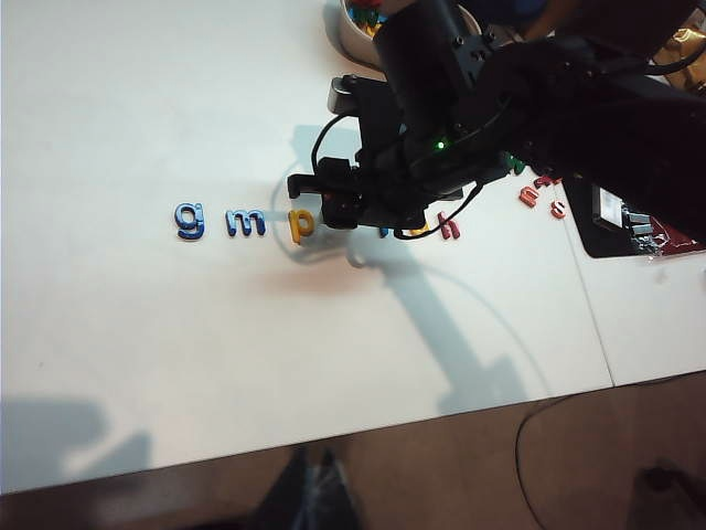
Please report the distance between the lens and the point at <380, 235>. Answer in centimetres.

52.0

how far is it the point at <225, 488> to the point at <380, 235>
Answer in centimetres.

78.9

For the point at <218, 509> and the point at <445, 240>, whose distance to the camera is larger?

point at <218, 509>

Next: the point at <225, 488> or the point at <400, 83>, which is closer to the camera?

point at <400, 83>

